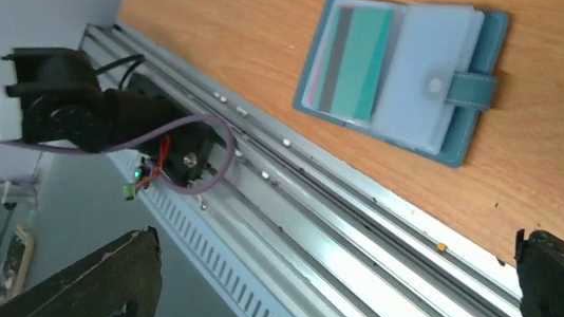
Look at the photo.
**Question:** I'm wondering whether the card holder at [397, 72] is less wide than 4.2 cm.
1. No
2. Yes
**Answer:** 1

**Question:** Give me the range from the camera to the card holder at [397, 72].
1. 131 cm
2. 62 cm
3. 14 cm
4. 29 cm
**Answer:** 4

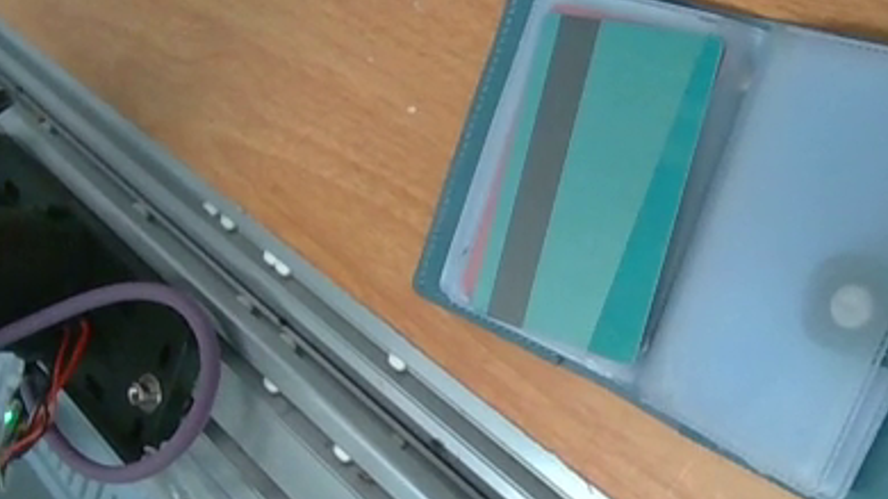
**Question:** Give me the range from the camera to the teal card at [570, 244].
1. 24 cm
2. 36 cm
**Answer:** 1

